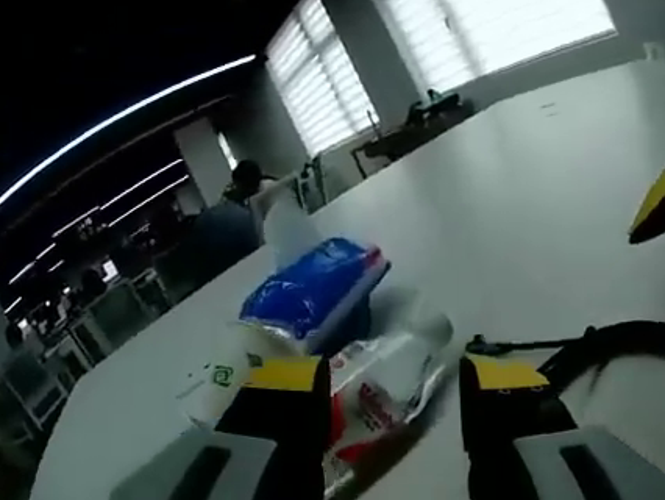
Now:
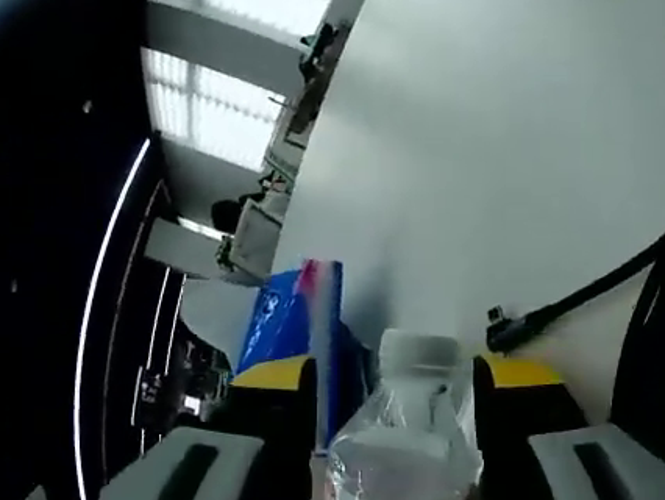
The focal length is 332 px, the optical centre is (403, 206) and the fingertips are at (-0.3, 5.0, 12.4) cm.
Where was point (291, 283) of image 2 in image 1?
[354, 250]
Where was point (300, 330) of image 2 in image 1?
[348, 279]
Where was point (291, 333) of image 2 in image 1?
[340, 275]
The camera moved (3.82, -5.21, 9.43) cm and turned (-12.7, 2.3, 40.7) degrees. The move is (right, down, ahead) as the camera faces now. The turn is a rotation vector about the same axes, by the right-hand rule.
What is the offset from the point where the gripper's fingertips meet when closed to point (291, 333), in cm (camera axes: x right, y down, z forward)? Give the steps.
Match in image 1: (340, 275)
Lens distortion: too large to triangulate
Estimated depth ≈ 18.5 cm
Right of the camera ≈ -6.9 cm
Down from the camera ≈ 7.8 cm
From the fingertips = (right, down, depth) − fingertips = (-6.9, 7.8, 18.5) − (-0.3, 5.0, 12.4) = (-6.6, 2.8, 6.1) cm
Between the fingers? no
